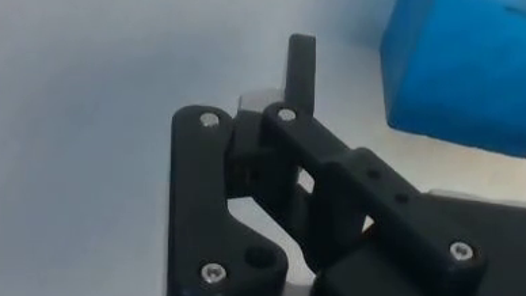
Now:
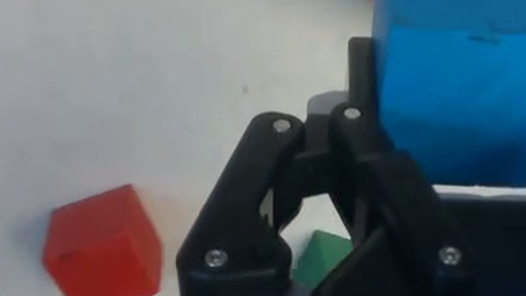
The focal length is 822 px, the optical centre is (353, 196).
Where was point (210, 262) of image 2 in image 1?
moved
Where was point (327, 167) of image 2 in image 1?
moved
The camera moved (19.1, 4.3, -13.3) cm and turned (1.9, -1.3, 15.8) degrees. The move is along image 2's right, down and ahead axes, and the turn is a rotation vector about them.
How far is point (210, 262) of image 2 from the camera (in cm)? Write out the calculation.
In image 1: it moved, so can't triangulate
Estimated depth ≈ 14.9 cm
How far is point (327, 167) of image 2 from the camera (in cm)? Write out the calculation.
In image 1: it moved, so can't triangulate
Estimated depth ≈ 18.5 cm
